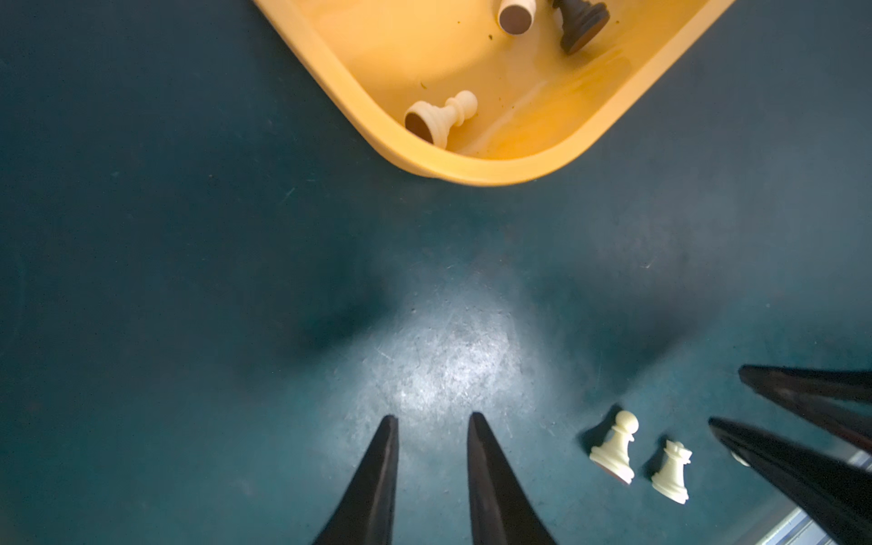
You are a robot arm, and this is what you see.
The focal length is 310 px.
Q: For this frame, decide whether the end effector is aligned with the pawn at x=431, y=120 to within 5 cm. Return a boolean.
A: false
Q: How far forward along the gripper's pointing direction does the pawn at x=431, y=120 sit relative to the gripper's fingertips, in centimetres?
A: 6.9 cm.
